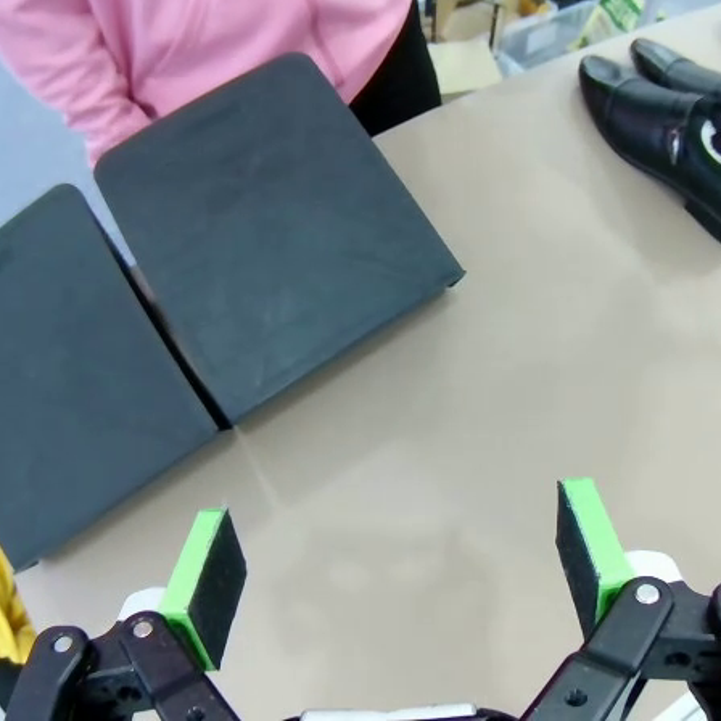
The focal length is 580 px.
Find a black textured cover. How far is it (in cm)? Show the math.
Location: (280, 242)
Edges: (156, 296), (380, 155)
Apparent size = √((380 − 156)² + (296 − 155)²) = 265 px
True size ≈ 21.3 cm
Depth = focal length × true size / apparent size = 580 × 21.3 / 265 = 46.6 cm
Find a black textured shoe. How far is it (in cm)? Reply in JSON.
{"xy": [660, 65], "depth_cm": 56.7}
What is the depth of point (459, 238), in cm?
53.5
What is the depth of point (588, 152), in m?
0.570
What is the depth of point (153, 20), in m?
0.448
